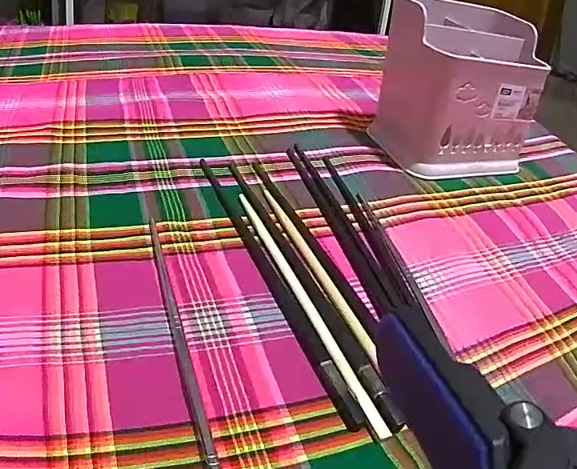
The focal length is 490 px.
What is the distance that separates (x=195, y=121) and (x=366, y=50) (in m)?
0.40

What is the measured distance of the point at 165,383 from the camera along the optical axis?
0.22 meters

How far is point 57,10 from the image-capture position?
3.651 ft

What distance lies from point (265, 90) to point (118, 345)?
0.35m

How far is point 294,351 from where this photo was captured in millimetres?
250

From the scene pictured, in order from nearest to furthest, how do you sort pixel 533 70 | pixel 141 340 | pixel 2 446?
pixel 2 446 < pixel 141 340 < pixel 533 70

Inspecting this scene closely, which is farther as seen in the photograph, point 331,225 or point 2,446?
point 331,225

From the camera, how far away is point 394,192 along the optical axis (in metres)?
0.39

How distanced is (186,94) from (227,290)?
0.27 meters

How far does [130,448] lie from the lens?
188mm

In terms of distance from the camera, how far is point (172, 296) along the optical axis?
260 mm

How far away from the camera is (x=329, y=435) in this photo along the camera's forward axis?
214mm

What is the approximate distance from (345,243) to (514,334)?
12.7 centimetres

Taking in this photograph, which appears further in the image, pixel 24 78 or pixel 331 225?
pixel 24 78

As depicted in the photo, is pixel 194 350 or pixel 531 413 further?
pixel 194 350

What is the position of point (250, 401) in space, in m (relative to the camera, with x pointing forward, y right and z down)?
(0.221, -0.015, 0.078)

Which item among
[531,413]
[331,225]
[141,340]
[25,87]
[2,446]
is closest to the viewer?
[531,413]

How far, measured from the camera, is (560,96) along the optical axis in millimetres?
3307

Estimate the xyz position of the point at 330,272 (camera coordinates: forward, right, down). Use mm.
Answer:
(298, 25, 23)

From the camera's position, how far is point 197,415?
8.21 inches

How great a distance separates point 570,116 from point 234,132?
3355 millimetres

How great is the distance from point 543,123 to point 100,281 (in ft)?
10.08

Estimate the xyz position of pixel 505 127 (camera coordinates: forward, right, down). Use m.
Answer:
(0.422, 0.207, -0.092)
